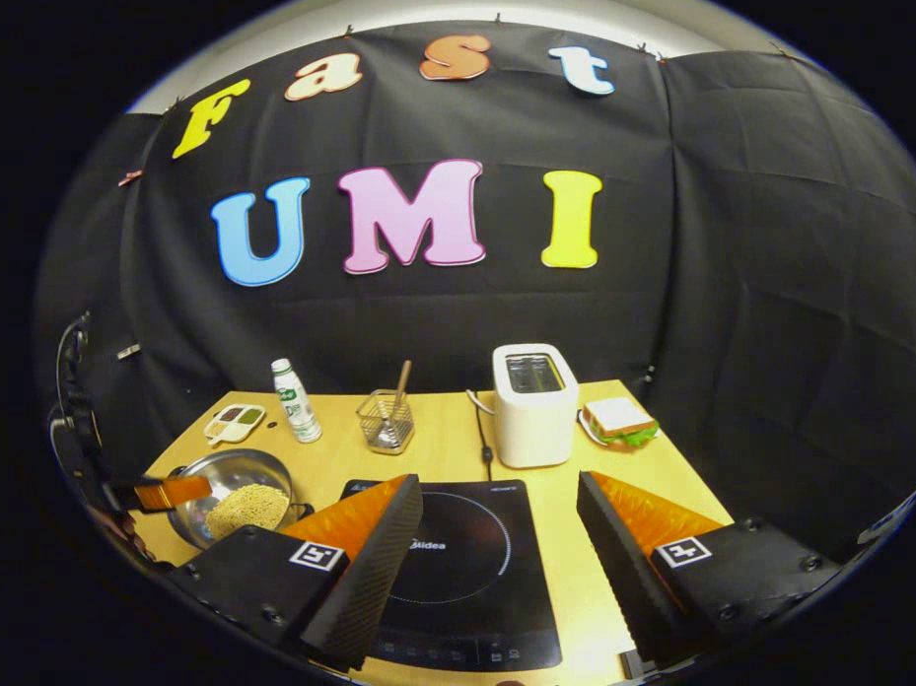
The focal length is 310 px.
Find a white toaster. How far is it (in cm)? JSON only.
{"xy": [533, 381], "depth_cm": 52.7}
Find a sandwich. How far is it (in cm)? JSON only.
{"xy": [617, 421], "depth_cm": 53.1}
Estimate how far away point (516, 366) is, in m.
0.590
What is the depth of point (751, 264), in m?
0.678
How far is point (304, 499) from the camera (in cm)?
40.6
